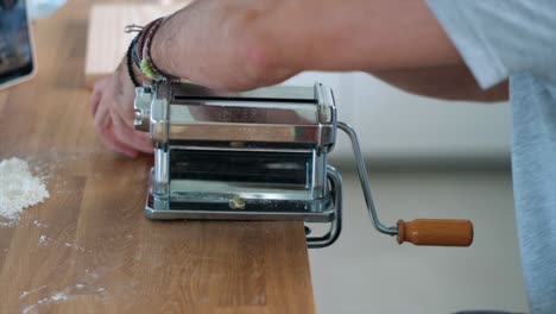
Q1. Please, the length of the crank handle?
A1. 8 cm

Q2. Tell me the distance from the viewpoint to the black beaded bracelet at (131, 61).
A2. 162 cm

Q3. Give me the depth of the crank handle.
A3. 156 cm

